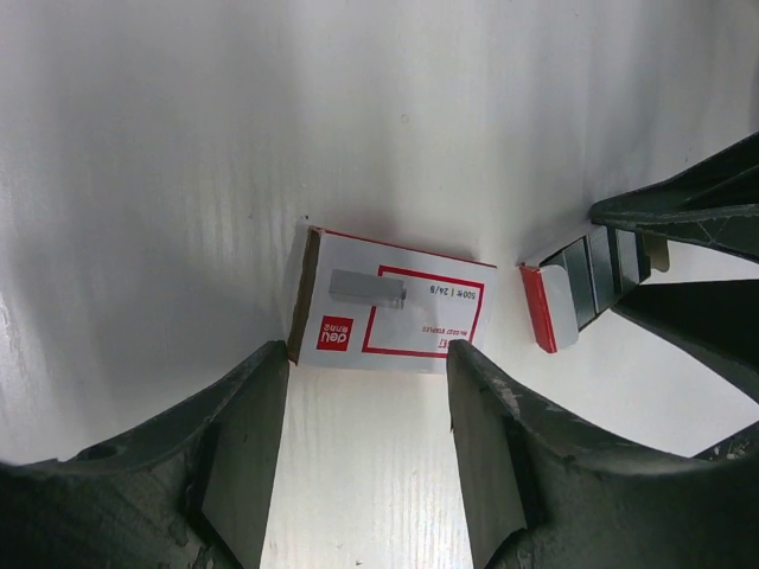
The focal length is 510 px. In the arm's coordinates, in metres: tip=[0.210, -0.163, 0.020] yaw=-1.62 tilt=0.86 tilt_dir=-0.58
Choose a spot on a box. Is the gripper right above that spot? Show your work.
Box: at (394, 299)
Going straight down, the gripper lands at: (352, 343)
Gap right in the picture ~ 0.014 m
Gap up in the picture ~ 0.012 m
Picture right, in the arm's axes = (cos(yaw), sin(yaw)) = (cos(-1.62), sin(-1.62)) = (-0.049, -0.999)
Picture up, in the arm's axes = (-sin(yaw), cos(yaw)) = (0.999, -0.049)
Move = gap right * picture right + gap up * picture up = 0.014 * (-0.049, -0.999) + 0.012 * (0.999, -0.049) = (0.011, -0.015) m
New position = tip + move = (0.210, -0.163) + (0.011, -0.015) = (0.221, -0.178) m
Distance to move = sqrt(0.011**2 + (-0.015)**2) = 0.019 m
Lined up (within 0.02 m)? 0.019 < 0.02, so yes
